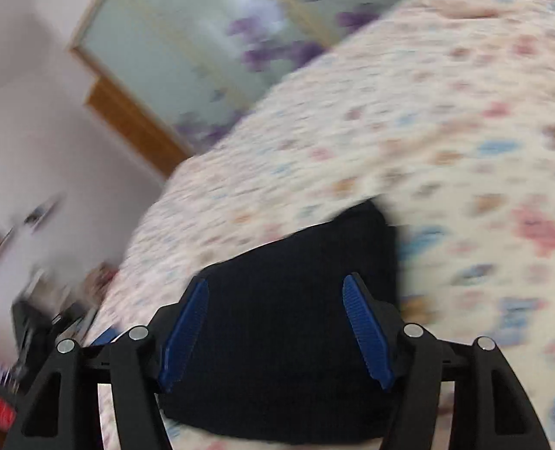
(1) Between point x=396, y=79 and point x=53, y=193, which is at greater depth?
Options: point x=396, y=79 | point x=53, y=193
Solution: point x=53, y=193
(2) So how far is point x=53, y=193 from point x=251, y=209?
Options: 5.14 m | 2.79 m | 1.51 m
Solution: 2.79 m
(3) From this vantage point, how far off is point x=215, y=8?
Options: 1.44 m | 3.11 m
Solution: 1.44 m
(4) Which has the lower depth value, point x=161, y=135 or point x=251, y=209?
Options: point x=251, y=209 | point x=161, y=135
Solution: point x=251, y=209
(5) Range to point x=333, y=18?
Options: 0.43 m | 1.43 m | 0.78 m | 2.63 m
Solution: 1.43 m
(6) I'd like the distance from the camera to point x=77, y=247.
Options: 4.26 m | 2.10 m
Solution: 2.10 m
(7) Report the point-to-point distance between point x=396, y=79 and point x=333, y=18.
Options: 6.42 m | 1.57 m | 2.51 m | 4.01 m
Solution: 1.57 m
